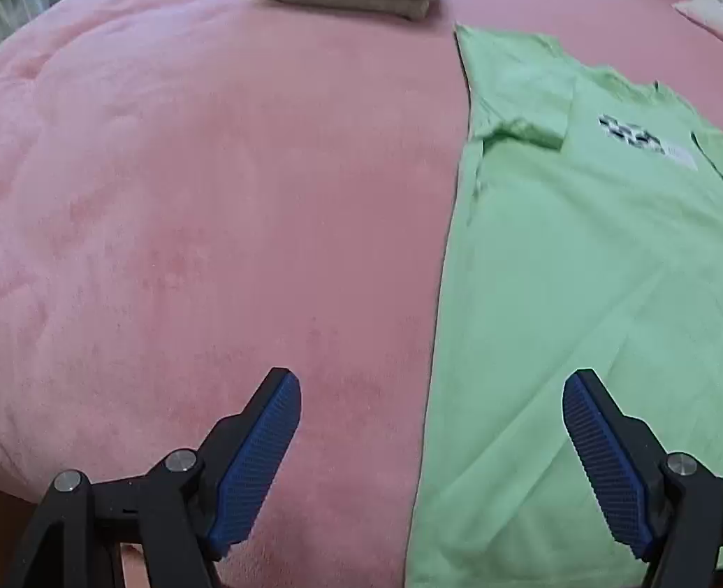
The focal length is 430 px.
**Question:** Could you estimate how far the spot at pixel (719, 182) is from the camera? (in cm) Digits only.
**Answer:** 35.8

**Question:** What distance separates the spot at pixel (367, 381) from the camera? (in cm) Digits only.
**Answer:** 20.8

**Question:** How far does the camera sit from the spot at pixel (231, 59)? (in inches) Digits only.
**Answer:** 13.8

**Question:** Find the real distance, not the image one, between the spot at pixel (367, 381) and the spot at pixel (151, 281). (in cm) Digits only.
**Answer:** 13.1

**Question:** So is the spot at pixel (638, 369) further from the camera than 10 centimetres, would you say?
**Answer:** yes

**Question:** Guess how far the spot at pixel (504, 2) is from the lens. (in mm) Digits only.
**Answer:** 530

